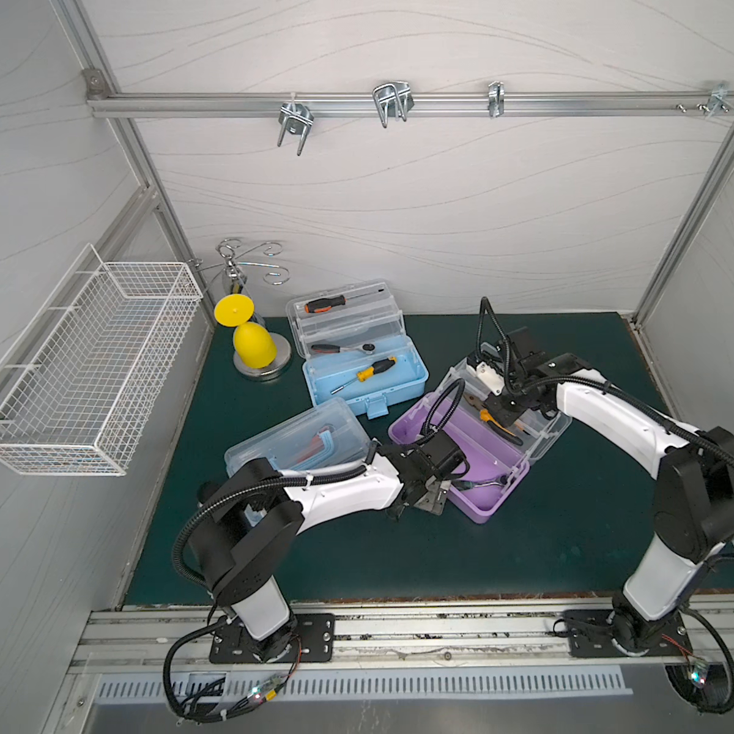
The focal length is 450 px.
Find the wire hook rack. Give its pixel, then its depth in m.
(235, 265), 0.920 m
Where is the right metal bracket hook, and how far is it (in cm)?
(719, 97), 78.5 cm
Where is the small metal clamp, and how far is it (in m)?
(496, 101), 0.805 m
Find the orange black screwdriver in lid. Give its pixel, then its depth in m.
(315, 306), 1.059 m
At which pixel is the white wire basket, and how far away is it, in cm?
(80, 386), 69.8 cm
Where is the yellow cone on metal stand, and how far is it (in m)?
(258, 352), 0.968 m
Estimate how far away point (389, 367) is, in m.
1.114
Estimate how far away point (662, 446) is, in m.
0.501
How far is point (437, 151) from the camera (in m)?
0.911
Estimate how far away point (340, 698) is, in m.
0.699
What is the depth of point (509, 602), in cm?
79.8
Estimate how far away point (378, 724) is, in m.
0.676
